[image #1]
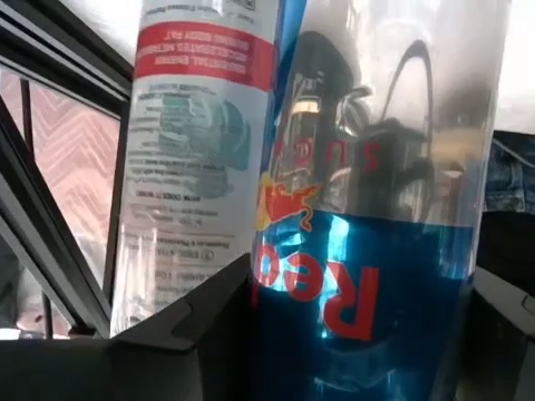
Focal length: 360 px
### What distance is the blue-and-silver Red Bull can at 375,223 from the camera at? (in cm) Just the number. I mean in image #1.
6.2

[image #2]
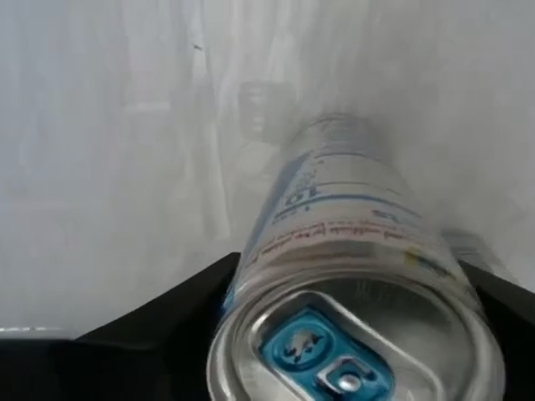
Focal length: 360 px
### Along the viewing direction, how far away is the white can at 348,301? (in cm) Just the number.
6.1

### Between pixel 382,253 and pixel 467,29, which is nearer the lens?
pixel 382,253

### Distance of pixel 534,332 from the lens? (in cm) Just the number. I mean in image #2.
5.9

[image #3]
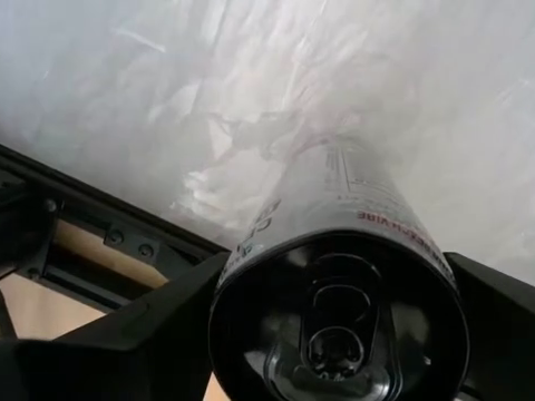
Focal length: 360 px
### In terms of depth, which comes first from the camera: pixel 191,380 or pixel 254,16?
pixel 191,380

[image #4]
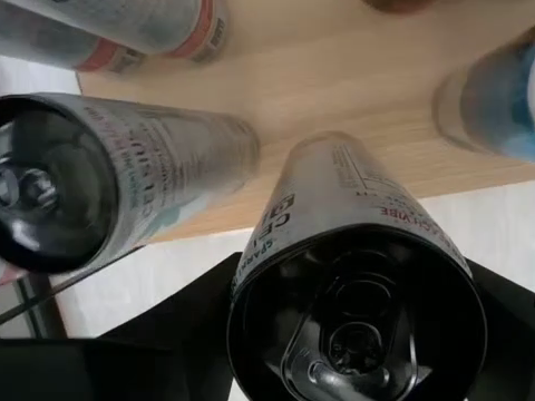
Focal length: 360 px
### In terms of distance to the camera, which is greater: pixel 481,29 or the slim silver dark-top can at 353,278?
pixel 481,29

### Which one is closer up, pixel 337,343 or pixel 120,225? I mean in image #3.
pixel 337,343

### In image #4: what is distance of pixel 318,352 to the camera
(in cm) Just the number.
7.4

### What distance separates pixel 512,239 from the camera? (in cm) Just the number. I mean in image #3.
21.6

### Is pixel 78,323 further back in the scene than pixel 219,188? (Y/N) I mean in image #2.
Y

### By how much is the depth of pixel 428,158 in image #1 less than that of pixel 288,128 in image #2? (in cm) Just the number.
12.1

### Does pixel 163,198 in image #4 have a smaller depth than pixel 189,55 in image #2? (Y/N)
Y

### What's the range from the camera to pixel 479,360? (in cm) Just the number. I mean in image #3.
8.1

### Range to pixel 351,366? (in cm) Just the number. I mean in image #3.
7.4

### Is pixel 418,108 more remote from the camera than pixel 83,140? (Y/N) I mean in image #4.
Y

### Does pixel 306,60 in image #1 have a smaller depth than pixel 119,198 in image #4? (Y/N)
Y

